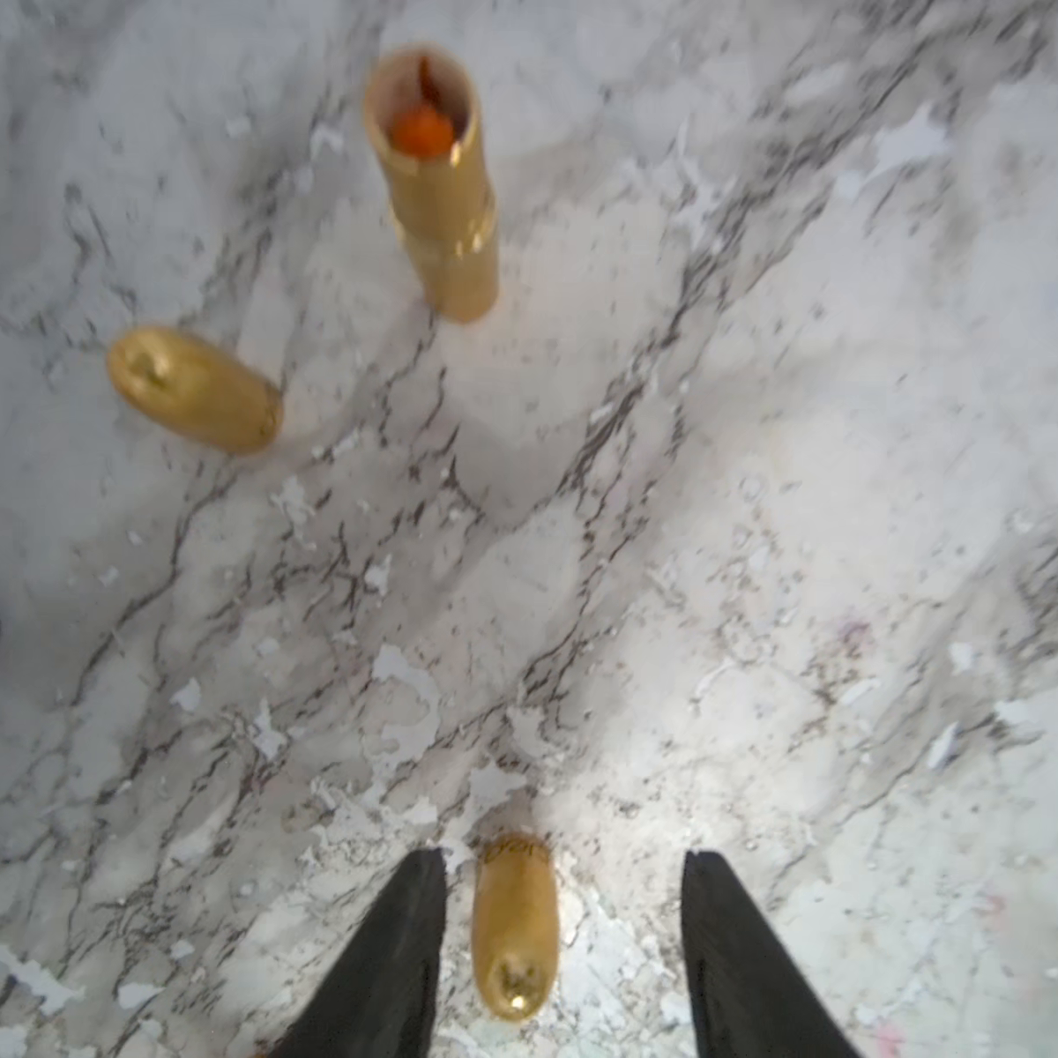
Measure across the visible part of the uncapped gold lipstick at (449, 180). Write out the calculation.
True size ≈ 1.6 cm
Edges: (388, 197), (487, 170)
Size in the image = √((487 − 388)² + (197 − 170)²) = 103 px
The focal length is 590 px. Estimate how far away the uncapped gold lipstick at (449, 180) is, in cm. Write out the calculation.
Depth = focal length × true size ÷ size in the image = 590 × 1.6 ÷ 103 = 9.2 cm
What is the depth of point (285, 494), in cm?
13.7
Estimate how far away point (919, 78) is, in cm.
14.7
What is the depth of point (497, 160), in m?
0.140
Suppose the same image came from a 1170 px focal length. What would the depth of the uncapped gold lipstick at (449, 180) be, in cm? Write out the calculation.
Depth = focal length × true size ÷ size in the image = 1170 × 1.6 ÷ 103 = 18.2 cm
